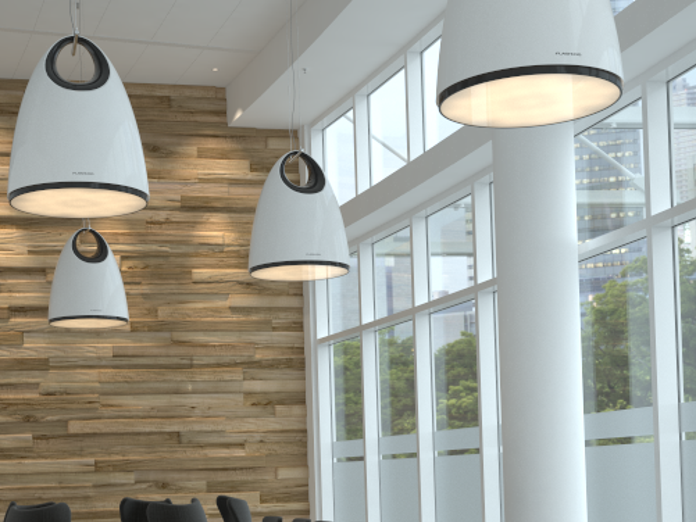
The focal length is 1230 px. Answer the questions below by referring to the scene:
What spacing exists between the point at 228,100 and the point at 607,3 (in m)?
11.6

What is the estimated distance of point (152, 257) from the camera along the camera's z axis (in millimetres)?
16668

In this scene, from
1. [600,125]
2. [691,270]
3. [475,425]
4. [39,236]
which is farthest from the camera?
[39,236]

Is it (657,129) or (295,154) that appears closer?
(657,129)

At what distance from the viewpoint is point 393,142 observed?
1507cm

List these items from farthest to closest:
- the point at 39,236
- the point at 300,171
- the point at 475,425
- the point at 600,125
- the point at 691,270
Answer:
the point at 300,171
the point at 39,236
the point at 475,425
the point at 600,125
the point at 691,270

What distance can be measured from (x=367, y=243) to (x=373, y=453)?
103 inches

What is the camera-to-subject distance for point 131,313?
16466mm

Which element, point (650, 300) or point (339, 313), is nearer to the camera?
point (650, 300)

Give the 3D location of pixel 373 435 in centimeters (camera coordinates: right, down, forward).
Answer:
(31, 214, 1515)

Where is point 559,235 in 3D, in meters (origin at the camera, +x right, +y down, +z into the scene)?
(1.67, -0.19, 10.04)

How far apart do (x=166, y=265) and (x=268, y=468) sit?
308 cm

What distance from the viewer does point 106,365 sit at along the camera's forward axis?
53.3 ft

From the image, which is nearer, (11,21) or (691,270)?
(691,270)

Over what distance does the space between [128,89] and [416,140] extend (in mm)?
4690

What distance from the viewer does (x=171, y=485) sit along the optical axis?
16.2 m

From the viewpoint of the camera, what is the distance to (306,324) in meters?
17.0

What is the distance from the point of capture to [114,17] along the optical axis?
48.2 ft

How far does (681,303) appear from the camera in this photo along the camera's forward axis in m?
9.31

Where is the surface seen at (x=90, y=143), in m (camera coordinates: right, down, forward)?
(-1.53, -0.69, 7.46)

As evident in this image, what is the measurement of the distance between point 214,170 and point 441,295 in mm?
4739

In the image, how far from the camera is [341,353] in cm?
1639

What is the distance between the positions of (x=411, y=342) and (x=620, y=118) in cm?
474
